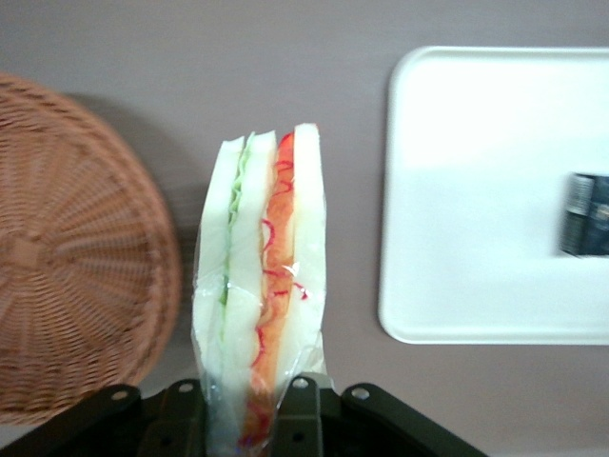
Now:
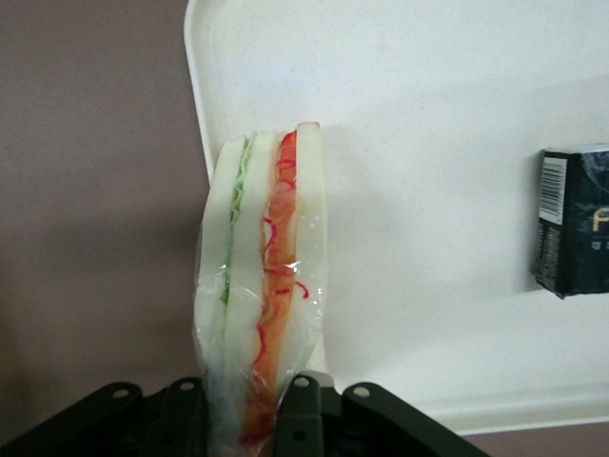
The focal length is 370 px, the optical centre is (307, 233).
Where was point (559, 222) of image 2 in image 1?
[583, 213]
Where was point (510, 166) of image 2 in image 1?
[555, 179]
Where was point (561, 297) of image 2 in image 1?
[581, 259]
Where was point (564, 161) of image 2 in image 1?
[590, 180]
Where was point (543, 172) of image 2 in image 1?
[574, 185]
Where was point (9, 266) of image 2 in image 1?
hidden
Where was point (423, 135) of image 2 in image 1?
[509, 155]
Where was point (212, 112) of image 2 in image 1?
[393, 126]
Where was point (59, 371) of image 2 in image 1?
hidden
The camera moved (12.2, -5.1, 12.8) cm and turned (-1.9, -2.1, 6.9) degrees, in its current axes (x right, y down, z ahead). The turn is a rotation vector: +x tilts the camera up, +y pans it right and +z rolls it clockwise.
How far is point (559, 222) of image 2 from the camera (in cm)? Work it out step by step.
Match in image 1: (583, 213)
Lens distortion: small
Without the rotation = (583, 213) rotated by (1.9, 2.1, -6.9) degrees = (600, 165)
Disparity in y = 165 - 222 = -57 px
Pixels from centre = 165 - 233 = -68 px
Depth = (focal length · move down - pixels from centre · move ahead) / disparity = (370 · (-5.1) - (-68) · 12.8) / (-57) = (-1887 - (-870.4)) / (-57) = -1016.6 / (-57) = 17.8 cm
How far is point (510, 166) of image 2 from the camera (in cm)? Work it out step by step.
Match in image 1: (555, 179)
Lens distortion: small
Without the rotation = (555, 179) rotated by (1.9, 2.1, -6.9) degrees = (568, 134)
Disparity in x = 568 - 510 = 58 px
Pixels from centre = 568 - 307 = 261 px
Depth = (focal length · move right - pixels from centre · move ahead) / disparity = (370 · 12.2 - 261 · 12.8) / 58 = (4514 - 3340.8) / 58 = 1173.2 / 58 = 20.2 cm
